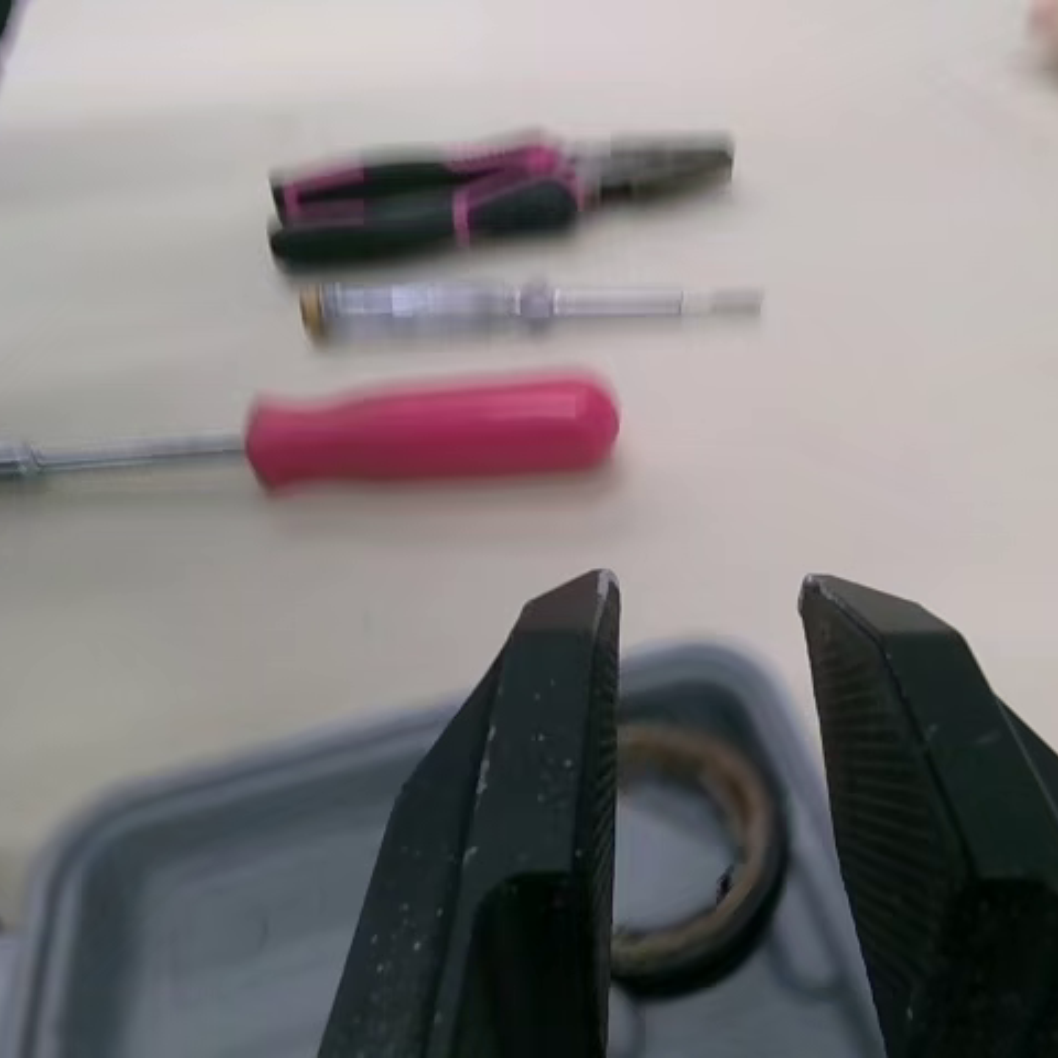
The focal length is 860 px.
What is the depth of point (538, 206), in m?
0.27
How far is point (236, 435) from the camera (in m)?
0.23
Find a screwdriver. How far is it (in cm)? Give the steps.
Position in the image: (340, 309)
Edge pixels: (303, 311), (759, 306)
Size in the image = sqrt((759 - 303)^2 + (311 - 306)^2) = 456 px
Actual size ≈ 13.7 cm
Distance from the camera = focal length * actual size / size in the image = 860 * 13.7 / 456 = 25.8 cm
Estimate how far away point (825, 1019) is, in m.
0.13
